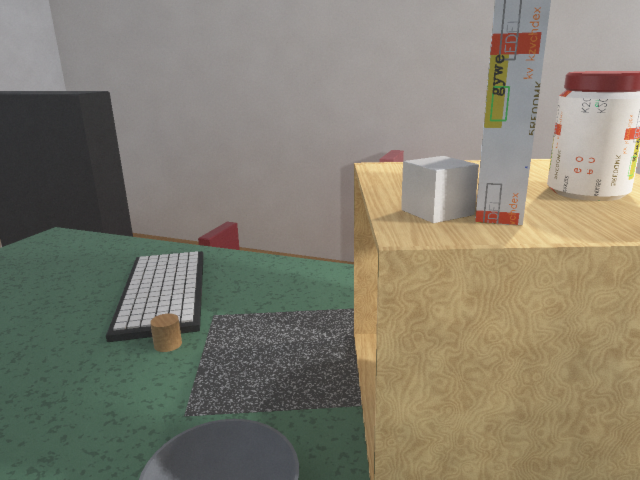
1. Can you estimate how far the jar at pixel column 596, row 136 is from the keyboard at pixel column 159, row 295? Report lengths in m.
The straight-line distance between the keyboard at pixel column 159, row 295 and the jar at pixel column 596, row 136 is 0.660 m.
2. what is distance of the cube at pixel column 439, row 188 to the camera
Report lengths in m.
The camera is separated from the cube at pixel column 439, row 188 by 0.386 m.
3. Which is the more faraway one, the cylinder at pixel column 166, row 332 or the keyboard at pixel column 159, row 295?
Of the cylinder at pixel column 166, row 332 and the keyboard at pixel column 159, row 295, the camera is farther from the keyboard.
4. how far apart the cylinder at pixel column 166, row 332 and the point at column 186, row 279
Report lengths in m.
The vector from the cylinder at pixel column 166, row 332 to the point at column 186, row 279 has a length of 0.202 m.
5. What's the z-distance of the jar at pixel column 596, row 136 from the camera? Report lengths in m.
Relative to the camera, the jar at pixel column 596, row 136 sits at a depth of 0.421 m.
6. Need depth of the point at column 519, row 29 from the camera. Report lengths in m.
The point at column 519, row 29 is at a depth of 0.340 m.
7. Is it more than 0.8 m from the camera to the point at column 637, row 78?
no
8. Is the point at column 186, row 279 nearer to the camera than the point at column 575, row 469, or the other way round?
Of the point at column 575, row 469 and the point at column 186, row 279, the camera is closer to the point at column 575, row 469.
